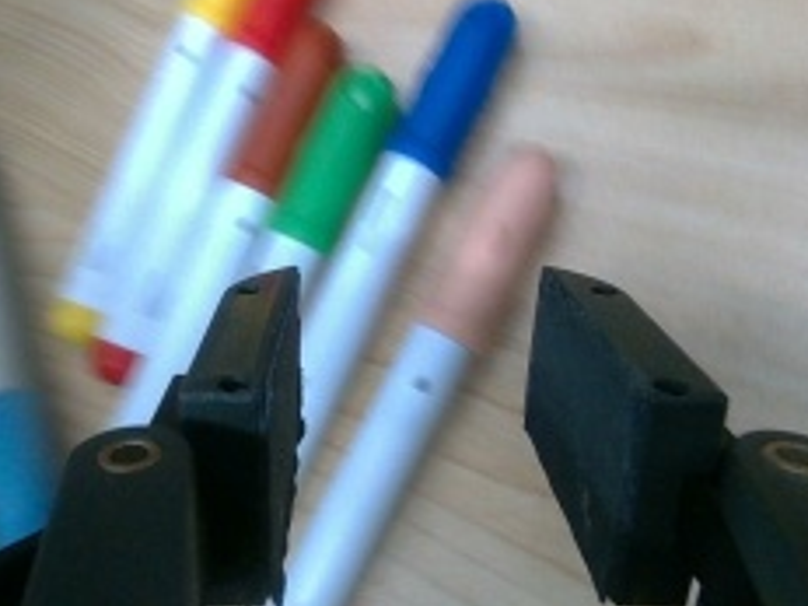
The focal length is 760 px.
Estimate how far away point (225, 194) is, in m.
0.186
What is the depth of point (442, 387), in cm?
16.0
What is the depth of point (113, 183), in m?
0.197
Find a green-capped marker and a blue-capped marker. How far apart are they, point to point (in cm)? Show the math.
Green-capped marker: pixel (351, 127), depth ≈ 18.1 cm
Blue-capped marker: pixel (417, 162), depth ≈ 17.3 cm
Gap in the image plane ≈ 1.8 cm
Depth gap = 18.1 − 17.3 = 0.8 cm
Total distance = √(gap in the image plane² + depth gap²) = √(1.8² + 0.8²) = 2.0 cm
